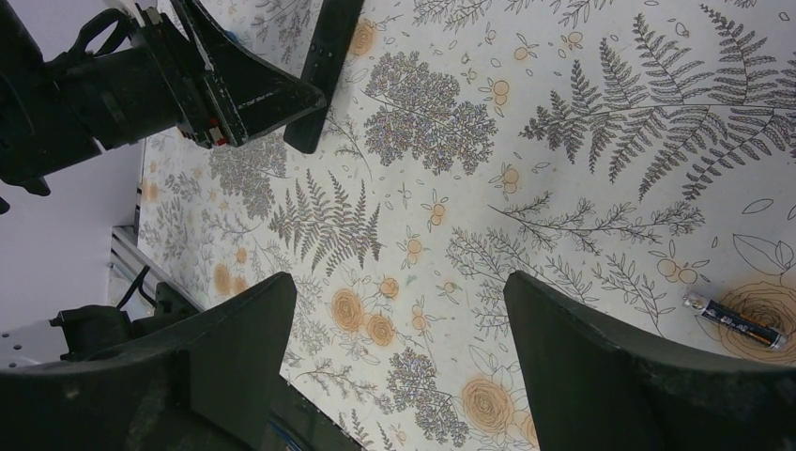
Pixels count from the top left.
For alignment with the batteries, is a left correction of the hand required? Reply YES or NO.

NO.

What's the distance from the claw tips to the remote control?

Approx. 27.3 cm.

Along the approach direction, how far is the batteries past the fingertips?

Approx. 1.1 cm.

